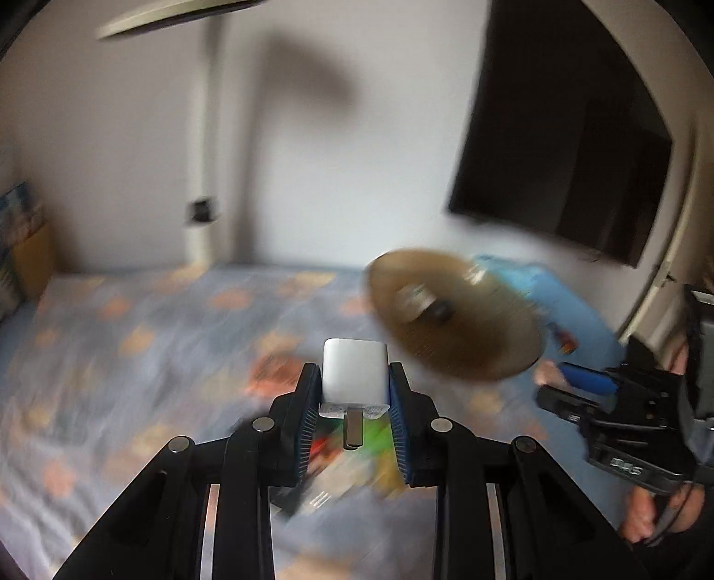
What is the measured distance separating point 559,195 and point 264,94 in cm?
51.3

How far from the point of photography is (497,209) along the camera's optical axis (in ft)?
1.277

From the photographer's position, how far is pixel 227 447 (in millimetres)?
64

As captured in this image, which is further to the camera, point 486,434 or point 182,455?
point 486,434

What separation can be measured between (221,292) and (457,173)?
362 millimetres

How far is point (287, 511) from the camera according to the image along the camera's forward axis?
0.172m

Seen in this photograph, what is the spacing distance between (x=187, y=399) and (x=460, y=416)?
0.971 ft

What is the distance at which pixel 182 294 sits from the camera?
333 millimetres

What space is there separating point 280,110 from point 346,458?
1.401 feet

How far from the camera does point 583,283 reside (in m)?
0.742

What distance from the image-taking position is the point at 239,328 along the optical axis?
1.062ft

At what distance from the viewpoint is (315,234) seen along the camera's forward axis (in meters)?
0.457

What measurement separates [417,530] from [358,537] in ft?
0.169

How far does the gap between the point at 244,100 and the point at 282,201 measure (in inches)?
6.71

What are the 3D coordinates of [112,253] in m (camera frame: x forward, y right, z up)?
(0.358, -0.427, 0.069)

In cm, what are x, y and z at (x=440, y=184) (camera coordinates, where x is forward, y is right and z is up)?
(45.6, 14.5, 18.4)

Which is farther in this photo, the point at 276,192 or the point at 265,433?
the point at 276,192

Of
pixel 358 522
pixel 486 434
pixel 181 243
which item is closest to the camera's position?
pixel 358 522

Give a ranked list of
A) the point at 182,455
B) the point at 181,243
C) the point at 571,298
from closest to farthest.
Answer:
the point at 182,455
the point at 181,243
the point at 571,298

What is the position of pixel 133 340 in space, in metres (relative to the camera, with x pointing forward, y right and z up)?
(0.267, -0.277, -0.061)

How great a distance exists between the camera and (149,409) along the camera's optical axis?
0.210 metres

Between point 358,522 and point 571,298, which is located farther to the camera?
point 571,298

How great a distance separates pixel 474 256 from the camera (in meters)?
0.561
